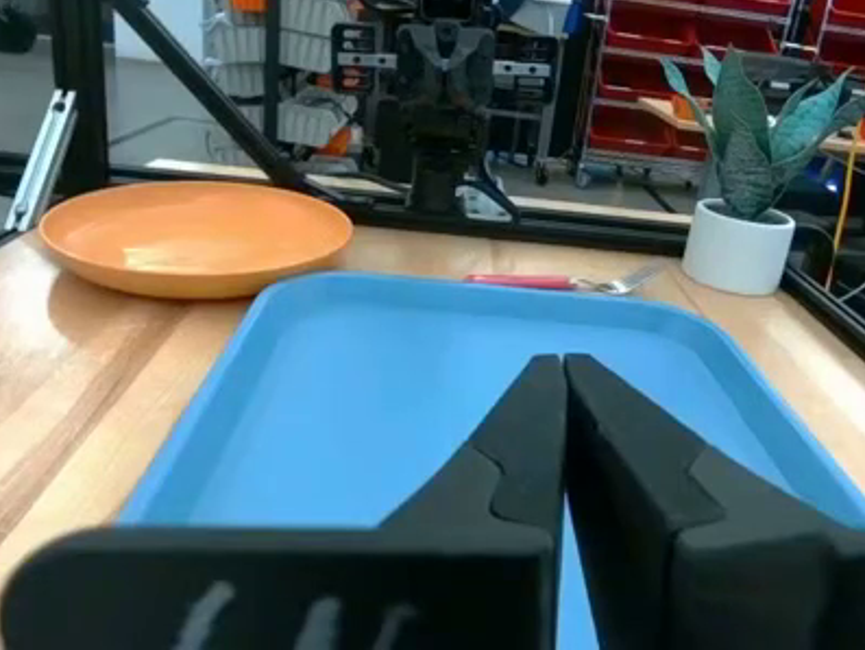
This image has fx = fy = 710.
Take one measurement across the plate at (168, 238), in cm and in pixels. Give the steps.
Actual size: about 22.5 cm
Opposite edges: (44, 239), (347, 239)
Apparent size = 347 - 44 = 303 px
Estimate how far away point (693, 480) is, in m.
0.066
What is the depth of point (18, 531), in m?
0.292
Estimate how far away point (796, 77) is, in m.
2.642
